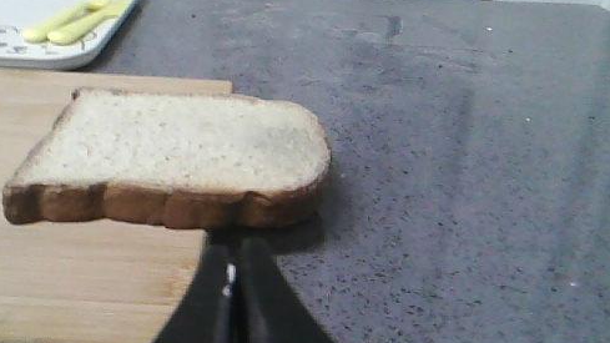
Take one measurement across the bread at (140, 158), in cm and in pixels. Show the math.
Actual span ≈ 13.5 cm
Endpoints: (27, 155), (329, 164)
Span in the image = √((329 - 27)² + (164 - 155)²) = 302 px
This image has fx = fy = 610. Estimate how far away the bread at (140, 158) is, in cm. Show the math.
Distance = focal length × actual span / span in the image = 610 × 13.5 / 302 = 27.3 cm
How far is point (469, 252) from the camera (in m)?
0.273
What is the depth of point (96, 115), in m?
0.315
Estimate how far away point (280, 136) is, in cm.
30.2
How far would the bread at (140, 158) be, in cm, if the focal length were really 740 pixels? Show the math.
Distance = focal length × actual span / span in the image = 740 × 13.5 / 302 = 33.1 cm
